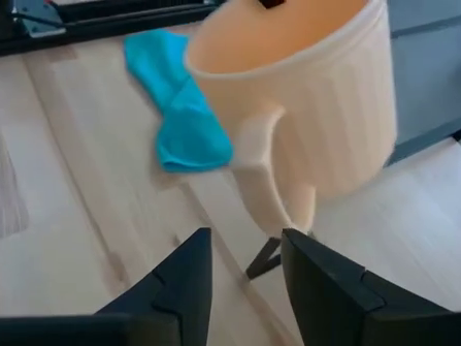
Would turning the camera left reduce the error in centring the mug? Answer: no
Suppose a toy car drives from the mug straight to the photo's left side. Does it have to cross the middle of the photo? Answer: yes
